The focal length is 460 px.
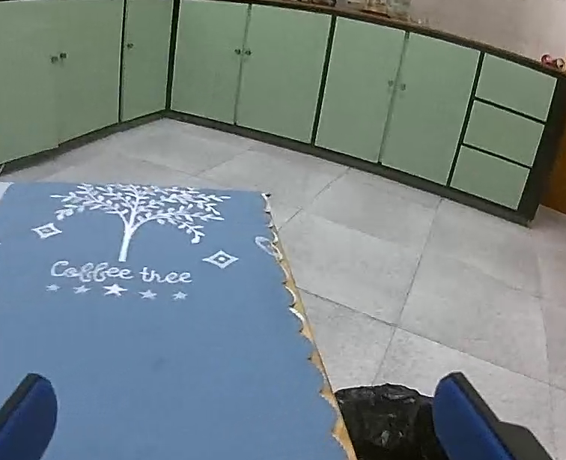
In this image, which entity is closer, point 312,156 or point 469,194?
point 469,194

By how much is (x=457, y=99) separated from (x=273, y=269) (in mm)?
1897

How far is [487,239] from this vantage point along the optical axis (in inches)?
73.52

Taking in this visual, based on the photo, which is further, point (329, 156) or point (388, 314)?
point (329, 156)

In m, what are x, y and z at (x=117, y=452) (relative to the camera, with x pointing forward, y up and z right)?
(0.240, -0.133, -0.098)

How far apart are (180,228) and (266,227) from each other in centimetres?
9.7

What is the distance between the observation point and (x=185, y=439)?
0.854ft

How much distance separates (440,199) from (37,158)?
193.6cm

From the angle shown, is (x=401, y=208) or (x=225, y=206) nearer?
(x=225, y=206)

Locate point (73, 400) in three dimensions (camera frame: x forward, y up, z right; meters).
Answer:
(0.266, -0.112, -0.137)

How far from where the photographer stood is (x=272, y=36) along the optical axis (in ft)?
7.44

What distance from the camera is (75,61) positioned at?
188.2cm

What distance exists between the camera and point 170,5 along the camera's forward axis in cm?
236.3

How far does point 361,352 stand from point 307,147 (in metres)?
1.51

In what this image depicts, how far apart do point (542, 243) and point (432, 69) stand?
0.97m

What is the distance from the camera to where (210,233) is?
48.8 cm

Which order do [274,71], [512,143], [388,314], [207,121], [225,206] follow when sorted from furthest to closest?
1. [207,121]
2. [274,71]
3. [512,143]
4. [388,314]
5. [225,206]

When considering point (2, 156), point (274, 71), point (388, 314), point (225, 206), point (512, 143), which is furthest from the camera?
point (274, 71)

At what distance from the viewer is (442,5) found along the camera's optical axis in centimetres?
232.4

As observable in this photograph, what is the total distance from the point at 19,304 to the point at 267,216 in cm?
30.1

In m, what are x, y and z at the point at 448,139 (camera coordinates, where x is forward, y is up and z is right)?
(2.112, 0.440, 0.804)

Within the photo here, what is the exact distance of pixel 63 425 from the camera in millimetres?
246

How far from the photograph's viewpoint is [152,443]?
0.25m
